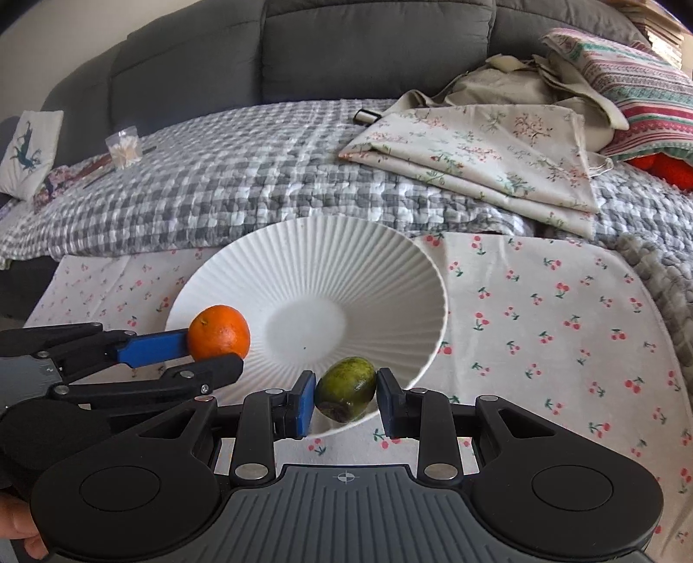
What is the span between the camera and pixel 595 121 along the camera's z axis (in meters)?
0.306

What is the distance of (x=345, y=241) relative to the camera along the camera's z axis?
29.2 cm

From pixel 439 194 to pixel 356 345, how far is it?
19.2 centimetres

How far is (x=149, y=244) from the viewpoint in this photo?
0.364m

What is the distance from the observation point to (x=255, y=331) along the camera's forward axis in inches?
10.35

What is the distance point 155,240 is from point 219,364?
0.286 m

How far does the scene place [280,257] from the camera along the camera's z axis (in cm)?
29.8

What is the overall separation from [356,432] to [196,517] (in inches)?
6.68

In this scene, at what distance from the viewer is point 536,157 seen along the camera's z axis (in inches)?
13.29

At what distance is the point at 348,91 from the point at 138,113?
679 mm

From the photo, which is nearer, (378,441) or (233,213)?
(378,441)

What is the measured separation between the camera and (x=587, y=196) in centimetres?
27.4

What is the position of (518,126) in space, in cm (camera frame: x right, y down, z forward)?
(24.2, -24.4, 36.2)

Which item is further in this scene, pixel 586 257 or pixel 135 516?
pixel 586 257

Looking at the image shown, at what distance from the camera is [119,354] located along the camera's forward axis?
150 mm

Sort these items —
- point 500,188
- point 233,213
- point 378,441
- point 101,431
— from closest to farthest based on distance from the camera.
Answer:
point 101,431 < point 378,441 < point 500,188 < point 233,213

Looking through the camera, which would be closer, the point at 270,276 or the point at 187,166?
the point at 270,276

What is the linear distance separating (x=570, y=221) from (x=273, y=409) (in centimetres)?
33.6

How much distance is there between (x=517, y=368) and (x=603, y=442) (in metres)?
0.091

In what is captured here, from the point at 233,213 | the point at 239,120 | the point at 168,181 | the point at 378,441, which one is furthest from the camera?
the point at 239,120

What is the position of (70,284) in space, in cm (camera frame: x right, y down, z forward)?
(-42.7, -2.4, 36.2)

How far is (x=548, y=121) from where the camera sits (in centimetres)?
33.6

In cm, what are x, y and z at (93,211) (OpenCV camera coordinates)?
(-41.0, -14.2, 38.8)
